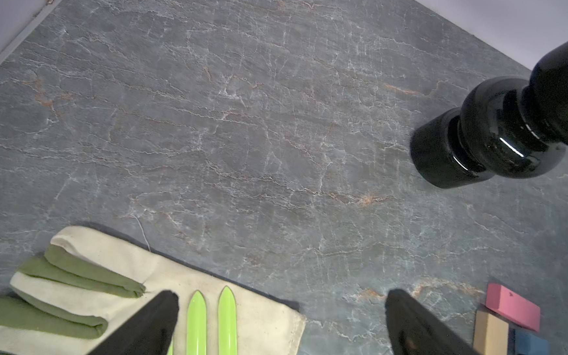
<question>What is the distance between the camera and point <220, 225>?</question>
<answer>Approximately 22.5 cm</answer>
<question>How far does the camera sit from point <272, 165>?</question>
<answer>Approximately 25.4 cm</answer>
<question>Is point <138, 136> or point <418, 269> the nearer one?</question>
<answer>Point <138, 136></answer>
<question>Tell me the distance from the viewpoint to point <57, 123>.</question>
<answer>Approximately 21.1 cm</answer>
